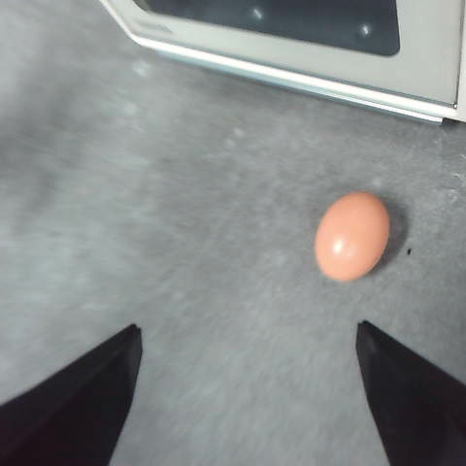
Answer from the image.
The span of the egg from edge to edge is 44 mm.
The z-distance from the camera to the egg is 264 mm.
